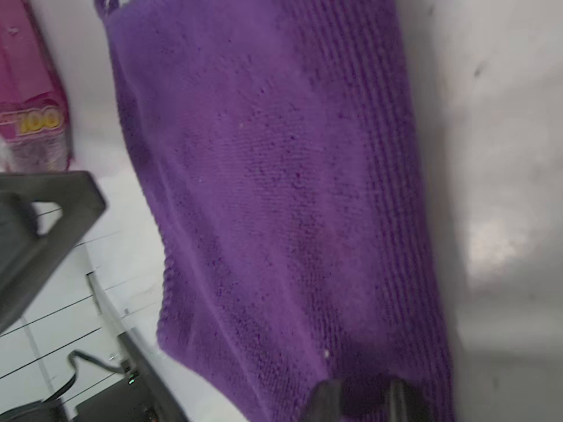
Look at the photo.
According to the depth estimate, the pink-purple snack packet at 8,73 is 0.367 m from the camera.
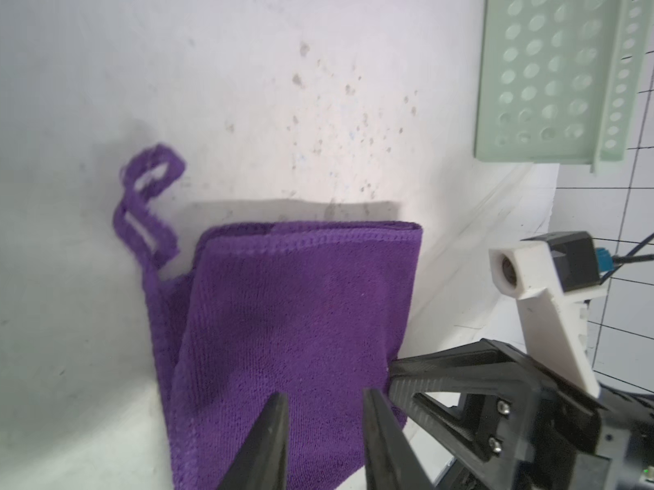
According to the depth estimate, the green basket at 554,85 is 0.205 m from the camera.
